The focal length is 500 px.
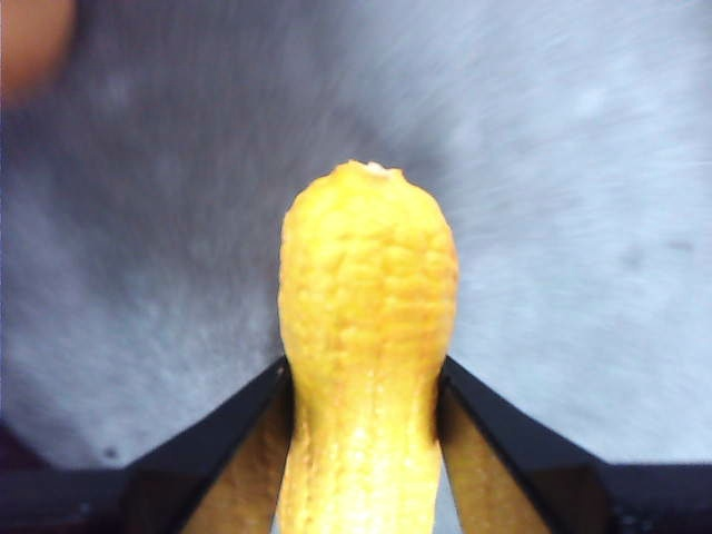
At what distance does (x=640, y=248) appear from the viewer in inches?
7.65

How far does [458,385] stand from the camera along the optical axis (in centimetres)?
12.1

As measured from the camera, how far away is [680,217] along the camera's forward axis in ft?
0.65

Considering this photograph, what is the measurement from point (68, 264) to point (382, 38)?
0.390ft

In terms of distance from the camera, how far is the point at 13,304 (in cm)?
14.6

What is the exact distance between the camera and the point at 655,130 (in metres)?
0.19

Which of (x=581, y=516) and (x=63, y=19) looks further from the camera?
(x=63, y=19)

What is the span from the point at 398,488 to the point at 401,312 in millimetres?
42

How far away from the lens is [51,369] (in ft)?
0.49

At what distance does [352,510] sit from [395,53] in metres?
0.14

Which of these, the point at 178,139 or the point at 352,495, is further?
the point at 178,139

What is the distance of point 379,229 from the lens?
0.366 ft

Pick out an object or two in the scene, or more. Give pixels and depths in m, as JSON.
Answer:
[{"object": "vegetable", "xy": [367, 323], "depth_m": 0.112}]

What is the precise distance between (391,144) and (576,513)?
12.2 centimetres

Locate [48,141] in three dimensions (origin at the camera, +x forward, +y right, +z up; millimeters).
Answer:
(145, -90, 36)

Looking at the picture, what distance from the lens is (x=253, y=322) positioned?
16.2cm

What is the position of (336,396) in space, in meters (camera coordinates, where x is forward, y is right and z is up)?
(0.116, -0.006, -0.030)

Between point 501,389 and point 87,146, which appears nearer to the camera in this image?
point 87,146
